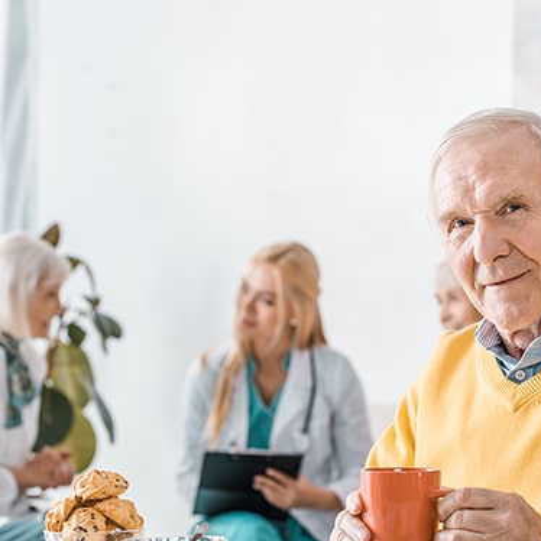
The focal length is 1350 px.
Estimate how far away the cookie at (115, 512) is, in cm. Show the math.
Edge pixels: (94, 503), (142, 527)
True size ≈ 5.2 cm
Size in the image = sqrt((142 - 94)^2 + (527 - 503)^2) = 54 px
Depth = focal length * true size / size in the image = 1350 * 5.2 / 54 = 130.0 cm
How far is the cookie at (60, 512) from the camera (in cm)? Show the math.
Edge pixels: (70, 496), (48, 531)
True size ≈ 4.0 cm
Size in the image = sqrt((70 - 48)^2 + (531 - 496)^2) = 41 px
Depth = focal length * true size / size in the image = 1350 * 4.0 / 41 = 131.7 cm
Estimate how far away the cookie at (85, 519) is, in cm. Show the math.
Edge pixels: (63, 523), (106, 523)
True size ≈ 4.1 cm
Size in the image = 106 - 63 = 43 px
Depth = focal length * true size / size in the image = 1350 * 4.1 / 43 = 128.7 cm
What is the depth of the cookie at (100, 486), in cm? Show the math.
Edge pixels: (72, 493), (128, 482)
True size ≈ 5.5 cm
Size in the image = sqrt((128 - 72)^2 + (493 - 482)^2) = 57 px
Depth = focal length * true size / size in the image = 1350 * 5.5 / 57 = 130.3 cm
